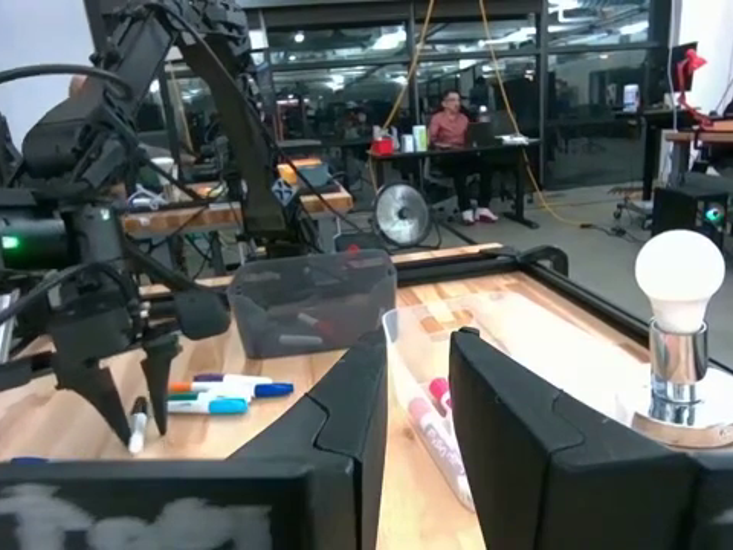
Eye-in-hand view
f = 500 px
Q: What's the camera depth reading for the point at 310,119?
(a) 105 cm (b) 254 cm (c) 163 cm (d) 395 cm
A: (d)
Q: If I'm looking through this camera, how far away is the thin marker located at 138,428?
(a) 23 cm (b) 32 cm (c) 45 cm (d) 63 cm
A: (c)
Q: Is the point at 581,211 less than 810 cm away from where the picture was taken?
(a) No (b) Yes
A: (b)
Q: Between the point at 122,260 and the point at 642,152, which is further from where the shot was taken?
(a) the point at 642,152 (b) the point at 122,260
A: (a)
Q: please estimate depth for the point at 374,291
(a) 101 cm (b) 57 cm (c) 32 cm
A: (b)
